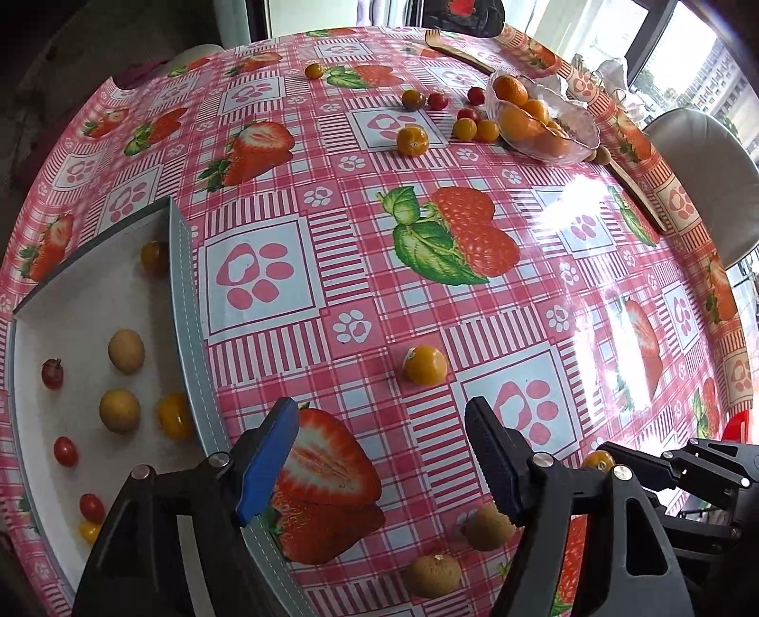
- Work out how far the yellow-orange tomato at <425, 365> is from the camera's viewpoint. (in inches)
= 5.3
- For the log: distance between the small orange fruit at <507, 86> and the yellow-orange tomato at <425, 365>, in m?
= 0.262
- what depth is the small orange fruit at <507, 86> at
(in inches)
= 7.3
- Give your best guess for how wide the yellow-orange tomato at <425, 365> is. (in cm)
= 2.2
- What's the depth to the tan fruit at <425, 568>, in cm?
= 9.9
